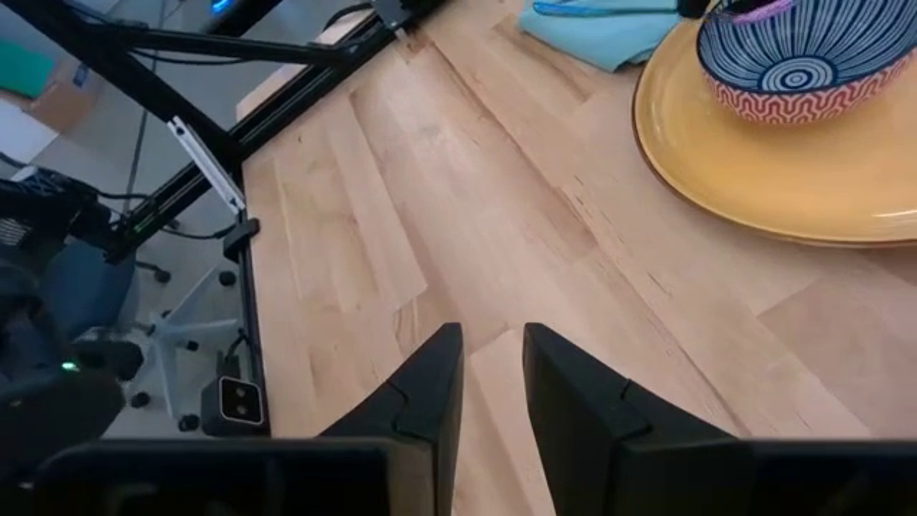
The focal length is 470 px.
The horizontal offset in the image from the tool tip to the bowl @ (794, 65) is 0.23 m to the right.
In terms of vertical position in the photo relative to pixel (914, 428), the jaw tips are further up.
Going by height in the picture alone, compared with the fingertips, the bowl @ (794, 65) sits higher.
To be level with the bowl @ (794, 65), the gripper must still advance 0.26 m.
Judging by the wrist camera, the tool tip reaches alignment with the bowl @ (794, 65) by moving up.
